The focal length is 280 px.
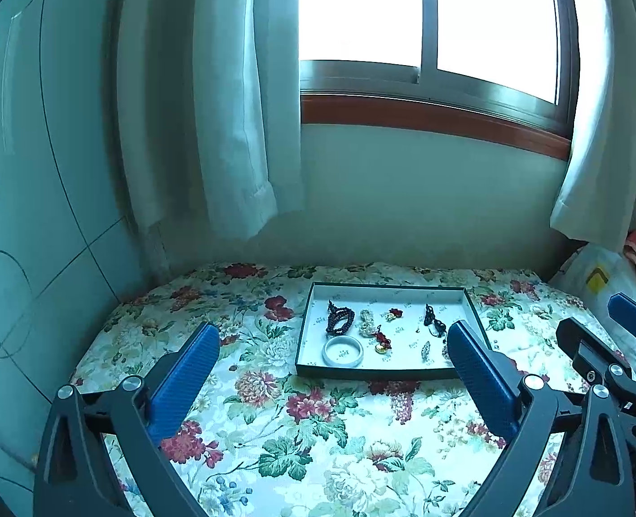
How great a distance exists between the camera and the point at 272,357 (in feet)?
1.469

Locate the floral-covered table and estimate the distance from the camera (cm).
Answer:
(289, 452), 30.3 cm

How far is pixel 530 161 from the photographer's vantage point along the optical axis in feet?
1.891

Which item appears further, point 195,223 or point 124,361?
point 195,223

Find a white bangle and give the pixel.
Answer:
(343,353)

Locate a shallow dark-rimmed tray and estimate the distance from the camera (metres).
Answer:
[307, 317], 0.504 metres

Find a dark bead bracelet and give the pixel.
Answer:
[337,319]

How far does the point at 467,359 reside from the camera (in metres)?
0.087

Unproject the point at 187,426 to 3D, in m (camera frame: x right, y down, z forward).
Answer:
(-0.196, 0.249, 0.323)

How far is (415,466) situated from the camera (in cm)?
27.2

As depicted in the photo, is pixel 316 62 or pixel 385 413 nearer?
pixel 385 413

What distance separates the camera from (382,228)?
2.347 feet

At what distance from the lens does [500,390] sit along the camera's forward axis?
6.6 centimetres

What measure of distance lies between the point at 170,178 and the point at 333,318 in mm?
490

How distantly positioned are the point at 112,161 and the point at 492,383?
83.2 centimetres

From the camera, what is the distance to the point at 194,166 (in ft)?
1.930

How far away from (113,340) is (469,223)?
930 millimetres

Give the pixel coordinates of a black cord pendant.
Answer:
[432, 319]

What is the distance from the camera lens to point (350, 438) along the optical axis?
32.0 cm

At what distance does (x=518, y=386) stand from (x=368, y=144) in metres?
0.629

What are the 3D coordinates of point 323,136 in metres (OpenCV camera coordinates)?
(0.011, -0.284, 0.603)

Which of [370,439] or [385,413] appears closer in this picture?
[370,439]
